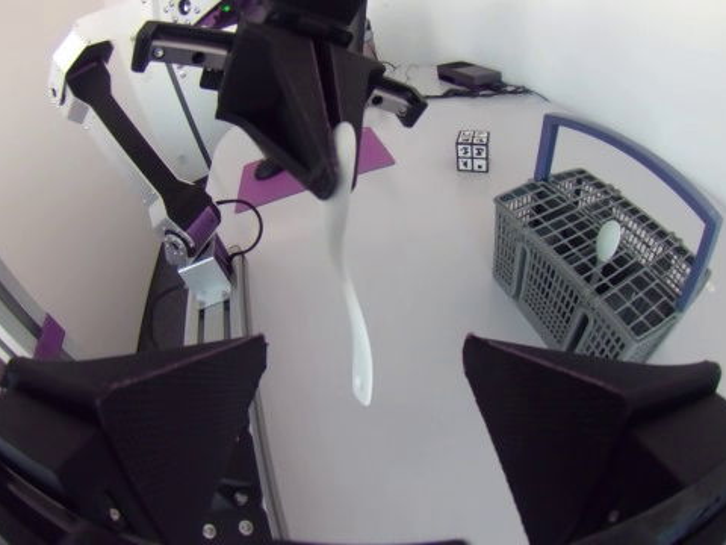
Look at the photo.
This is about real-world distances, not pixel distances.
Going straight from the spot at pixel (339, 124) to the spot at pixel (623, 55) covers 0.84 m.
Depth-wise, of the spot at pixel (380, 314) and the spot at pixel (637, 84), the nearer is the spot at pixel (380, 314).
From the viewpoint of this photo, the spot at pixel (339, 124) is 0.12 m away.
distance from the spot at pixel (625, 297) to the spot at pixel (197, 353) is roughly 0.29 m
From where the picture was taken, the spot at pixel (625, 297) is about 0.22 m away.
Measured from the camera, the farther of the spot at pixel (623, 55) and the spot at pixel (569, 73) is the spot at pixel (569, 73).
